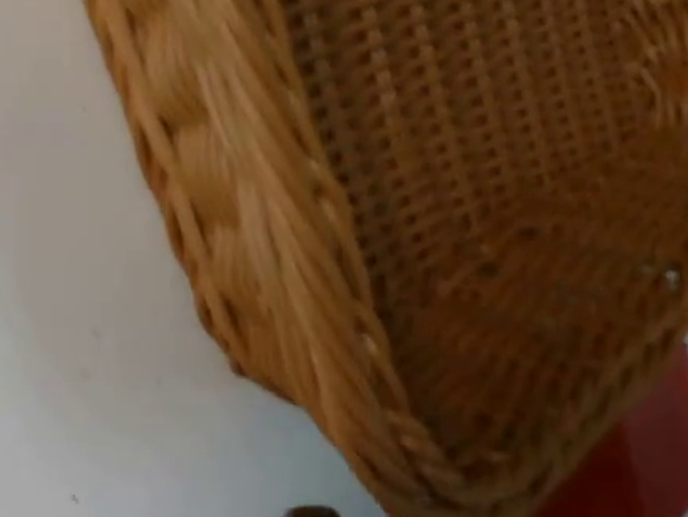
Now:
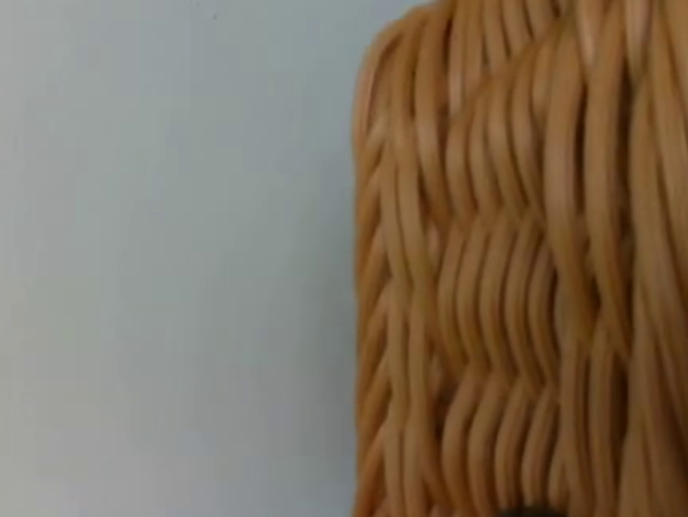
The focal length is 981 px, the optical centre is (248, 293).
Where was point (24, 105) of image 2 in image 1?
out of view
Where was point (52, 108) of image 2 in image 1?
out of view
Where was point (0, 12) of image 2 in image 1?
out of view
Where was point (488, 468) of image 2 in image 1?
moved
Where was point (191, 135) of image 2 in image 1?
out of view
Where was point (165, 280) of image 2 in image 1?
out of view
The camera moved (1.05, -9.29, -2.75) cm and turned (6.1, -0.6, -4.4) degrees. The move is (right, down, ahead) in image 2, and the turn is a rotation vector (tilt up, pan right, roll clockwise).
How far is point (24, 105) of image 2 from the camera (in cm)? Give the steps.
In image 1: out of view, so can't triangulate
Depth ≈ 24.9 cm
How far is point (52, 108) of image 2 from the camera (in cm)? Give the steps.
In image 1: out of view, so can't triangulate
Depth ≈ 25.4 cm
